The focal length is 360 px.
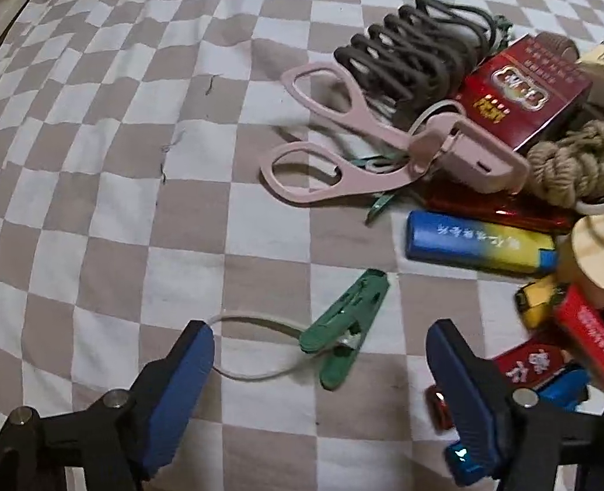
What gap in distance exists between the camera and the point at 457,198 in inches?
6.34

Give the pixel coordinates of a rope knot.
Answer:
(575, 169)

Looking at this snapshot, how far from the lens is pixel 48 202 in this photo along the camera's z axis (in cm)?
17.6

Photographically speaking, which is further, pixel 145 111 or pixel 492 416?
pixel 145 111

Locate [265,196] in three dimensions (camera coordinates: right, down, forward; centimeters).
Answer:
(-1.8, -2.4, 17.3)

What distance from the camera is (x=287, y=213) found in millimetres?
170

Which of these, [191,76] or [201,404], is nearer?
[201,404]

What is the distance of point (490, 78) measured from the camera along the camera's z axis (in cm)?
16.9

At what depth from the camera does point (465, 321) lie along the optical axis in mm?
149

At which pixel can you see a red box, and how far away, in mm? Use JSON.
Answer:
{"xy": [525, 93], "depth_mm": 159}

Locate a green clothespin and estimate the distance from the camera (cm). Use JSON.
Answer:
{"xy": [347, 329], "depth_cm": 14.1}

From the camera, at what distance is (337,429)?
0.134 meters

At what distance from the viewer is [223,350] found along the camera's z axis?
147 mm

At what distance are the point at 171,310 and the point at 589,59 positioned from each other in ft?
0.965

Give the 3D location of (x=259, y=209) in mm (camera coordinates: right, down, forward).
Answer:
(-20, -17, 171)

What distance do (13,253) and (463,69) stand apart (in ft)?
0.907

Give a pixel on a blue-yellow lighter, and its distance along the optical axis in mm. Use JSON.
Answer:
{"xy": [481, 244], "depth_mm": 153}

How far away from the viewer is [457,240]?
0.505ft

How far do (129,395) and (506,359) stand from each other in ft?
0.477

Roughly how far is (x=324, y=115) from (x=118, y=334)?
0.144 meters
